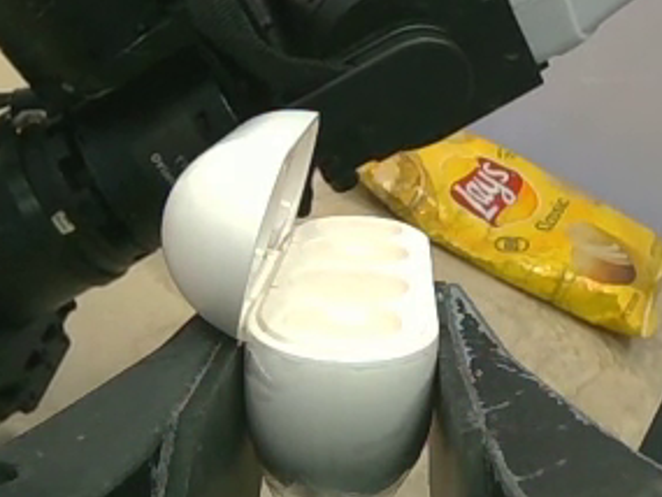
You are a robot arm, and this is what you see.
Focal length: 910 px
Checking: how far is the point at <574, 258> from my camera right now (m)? I'd estimate 0.625 m.
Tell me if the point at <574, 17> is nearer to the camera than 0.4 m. yes
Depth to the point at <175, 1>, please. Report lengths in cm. It's roughly 24.8 cm from the lens.
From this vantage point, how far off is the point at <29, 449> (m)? The point at <29, 449> sits about 0.084 m away.
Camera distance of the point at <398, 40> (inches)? I'd estimate 9.8 in.
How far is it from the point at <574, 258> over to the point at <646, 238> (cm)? approx 10.6 cm
